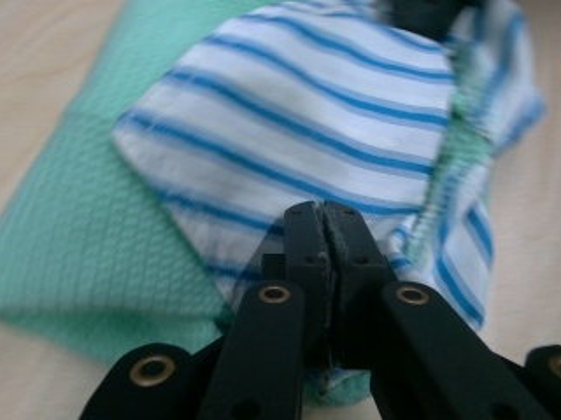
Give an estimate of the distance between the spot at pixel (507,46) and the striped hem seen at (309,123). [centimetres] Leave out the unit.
5.2
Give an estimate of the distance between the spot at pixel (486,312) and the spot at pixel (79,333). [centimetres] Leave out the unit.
11.6
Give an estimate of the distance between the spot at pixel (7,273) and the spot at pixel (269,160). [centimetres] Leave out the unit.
8.3
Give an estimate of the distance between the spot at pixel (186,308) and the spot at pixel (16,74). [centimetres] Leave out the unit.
11.6
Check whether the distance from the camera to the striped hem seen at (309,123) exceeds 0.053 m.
yes
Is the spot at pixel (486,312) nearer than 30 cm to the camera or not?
yes
